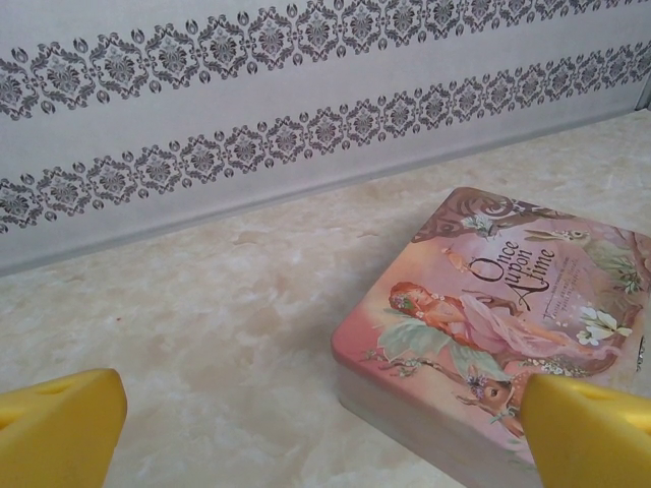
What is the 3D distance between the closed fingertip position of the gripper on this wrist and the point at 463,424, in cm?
18.0

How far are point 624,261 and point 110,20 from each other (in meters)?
0.547

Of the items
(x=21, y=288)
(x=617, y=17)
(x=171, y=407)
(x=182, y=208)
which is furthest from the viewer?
(x=617, y=17)

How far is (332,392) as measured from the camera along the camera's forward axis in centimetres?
35.0

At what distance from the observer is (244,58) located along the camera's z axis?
492 mm

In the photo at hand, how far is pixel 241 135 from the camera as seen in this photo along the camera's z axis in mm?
546

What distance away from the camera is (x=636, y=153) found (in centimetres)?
60.2

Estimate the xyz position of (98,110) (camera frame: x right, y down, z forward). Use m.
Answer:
(-0.263, -0.163, 0.472)

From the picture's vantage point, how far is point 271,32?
0.484 m

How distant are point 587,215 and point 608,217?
0.024 metres

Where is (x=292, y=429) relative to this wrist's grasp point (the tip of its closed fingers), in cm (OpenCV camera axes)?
(-2.3, 11.6, 23.5)

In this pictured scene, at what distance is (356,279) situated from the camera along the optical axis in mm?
452

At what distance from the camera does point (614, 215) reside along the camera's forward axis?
1.635 feet

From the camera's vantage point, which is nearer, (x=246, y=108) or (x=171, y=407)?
(x=171, y=407)

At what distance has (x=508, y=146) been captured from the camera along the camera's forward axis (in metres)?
0.646

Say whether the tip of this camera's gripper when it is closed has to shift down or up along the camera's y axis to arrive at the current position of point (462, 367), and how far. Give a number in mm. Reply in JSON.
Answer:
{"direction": "down", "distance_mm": 45}

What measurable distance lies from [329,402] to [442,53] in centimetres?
50.0

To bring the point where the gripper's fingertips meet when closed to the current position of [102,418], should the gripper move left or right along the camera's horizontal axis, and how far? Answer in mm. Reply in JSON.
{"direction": "left", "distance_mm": 48}

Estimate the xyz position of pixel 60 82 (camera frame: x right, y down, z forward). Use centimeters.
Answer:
(-28.9, -18.4, 44.3)

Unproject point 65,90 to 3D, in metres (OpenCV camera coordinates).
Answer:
(-0.287, -0.178, 0.449)

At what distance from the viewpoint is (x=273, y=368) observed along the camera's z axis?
37.3 centimetres

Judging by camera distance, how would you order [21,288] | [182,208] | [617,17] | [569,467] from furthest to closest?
[617,17] > [182,208] > [21,288] > [569,467]

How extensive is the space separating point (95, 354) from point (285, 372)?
0.652 feet

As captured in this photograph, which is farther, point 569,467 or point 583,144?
point 583,144

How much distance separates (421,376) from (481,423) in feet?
0.143

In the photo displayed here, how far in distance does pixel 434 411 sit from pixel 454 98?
52.1 centimetres
